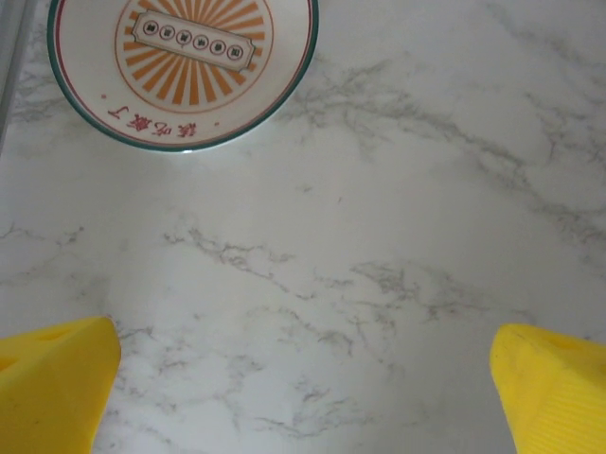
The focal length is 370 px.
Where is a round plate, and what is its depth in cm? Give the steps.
Location: (165, 75)
Endpoints: (55, 75), (302, 75)
Size in the image = 302 - 55 = 247 px
Actual size ~ 18.0 cm
Depth = focal length * actual size / size in the image = 370 * 18.0 / 247 = 27.0 cm
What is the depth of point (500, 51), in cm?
28.1
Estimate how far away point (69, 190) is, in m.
0.281
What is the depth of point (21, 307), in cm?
27.1
